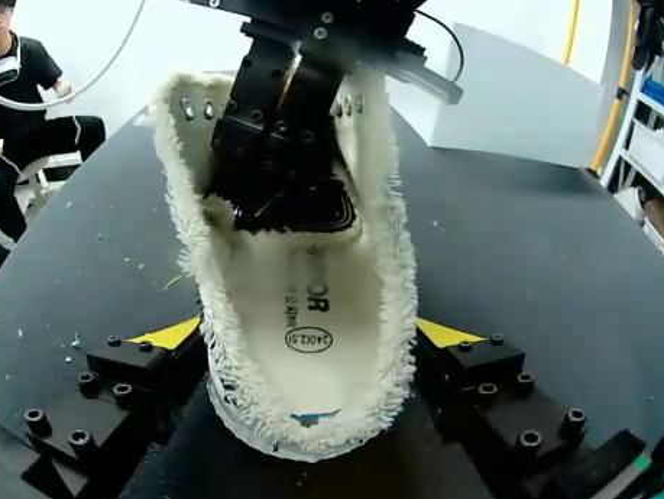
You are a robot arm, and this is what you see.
Query: the black tongue at (294, 209) vs the point at (517, 88), which is further away
Result: The point at (517, 88).
Query: In this image, which is closer: the point at (452, 224) or the point at (413, 449)?
Result: The point at (413, 449).
Query: What's the depth to the point at (517, 193)?
Result: Roughly 10.1 in.
Query: depth from camera for the point at (103, 360)
Result: Roughly 2.4 in.
Query: What distance separates the point at (439, 252) from the camera?
Result: Roughly 7.3 in.
